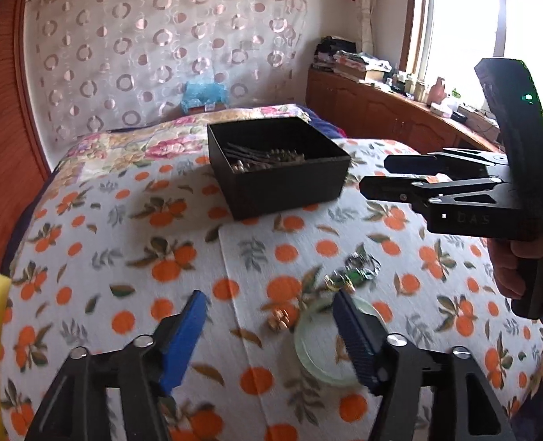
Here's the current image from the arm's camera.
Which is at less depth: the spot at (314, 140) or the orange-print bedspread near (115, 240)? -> the orange-print bedspread near (115, 240)
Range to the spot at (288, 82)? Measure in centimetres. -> 195.3 cm
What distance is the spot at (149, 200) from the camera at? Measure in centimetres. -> 25.1 cm
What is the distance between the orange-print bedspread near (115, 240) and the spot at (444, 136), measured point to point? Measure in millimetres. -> 1472 mm
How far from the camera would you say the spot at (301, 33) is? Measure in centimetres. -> 166.0 cm
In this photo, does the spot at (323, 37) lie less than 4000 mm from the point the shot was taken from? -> yes
